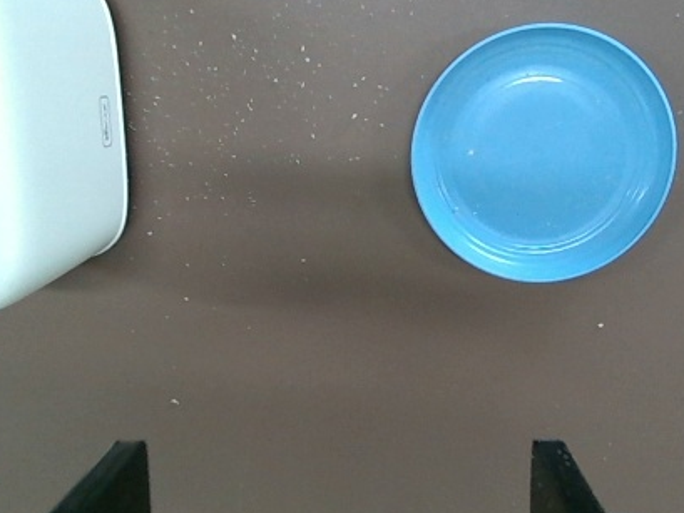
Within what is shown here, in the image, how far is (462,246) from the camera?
509mm

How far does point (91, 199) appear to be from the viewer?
474mm

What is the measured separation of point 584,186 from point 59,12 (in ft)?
1.29

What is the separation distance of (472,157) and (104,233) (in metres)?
0.29

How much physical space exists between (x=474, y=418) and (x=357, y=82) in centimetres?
30.9

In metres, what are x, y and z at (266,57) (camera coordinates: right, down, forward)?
(-0.058, -0.155, 0.498)

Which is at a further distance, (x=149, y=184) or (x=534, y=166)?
(x=149, y=184)

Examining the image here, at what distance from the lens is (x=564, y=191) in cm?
49.7

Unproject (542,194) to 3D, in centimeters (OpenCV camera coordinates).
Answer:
(15.8, -4.9, 50.0)

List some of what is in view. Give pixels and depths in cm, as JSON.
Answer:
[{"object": "toaster", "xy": [27, 102], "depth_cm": 38.6}]

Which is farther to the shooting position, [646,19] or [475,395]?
[475,395]

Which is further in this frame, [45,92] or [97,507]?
[45,92]

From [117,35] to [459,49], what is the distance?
0.27 meters

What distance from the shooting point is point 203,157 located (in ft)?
1.74

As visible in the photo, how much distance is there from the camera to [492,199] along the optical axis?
50.6 centimetres

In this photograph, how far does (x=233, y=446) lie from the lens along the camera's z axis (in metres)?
0.61

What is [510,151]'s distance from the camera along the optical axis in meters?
0.49

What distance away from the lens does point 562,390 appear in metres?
0.56
